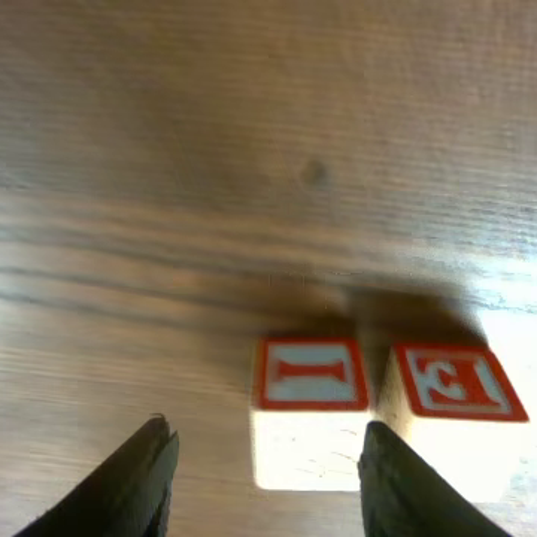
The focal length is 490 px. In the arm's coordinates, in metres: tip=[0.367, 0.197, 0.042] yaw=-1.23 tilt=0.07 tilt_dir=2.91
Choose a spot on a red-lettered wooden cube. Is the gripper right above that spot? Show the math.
Red-lettered wooden cube: pixel (309, 388)
Where the gripper would land: (271, 305)
Offset right in the image ≈ 0.011 m
Offset up in the image ≈ -0.011 m
Image right, in the arm's axes = (cos(yaw), sin(yaw)) = (cos(-1.23), sin(-1.23)) = (0.334, -0.942)
Image up, in the arm's axes = (-sin(yaw), cos(yaw)) = (0.942, 0.334)
Move = offset right × image right + offset up × image up = 0.011 × (0.334, -0.942) + (-0.011) × (0.942, 0.334) = (-0.007, -0.014) m
Target = tip + move = (0.367, 0.197) + (-0.007, -0.014) = (0.360, 0.183) m
Distance to move = √((-0.007)² + (-0.014)²) = 0.016 m
Lined up (within 0.02 m)? 0.016 < 0.02, so yes
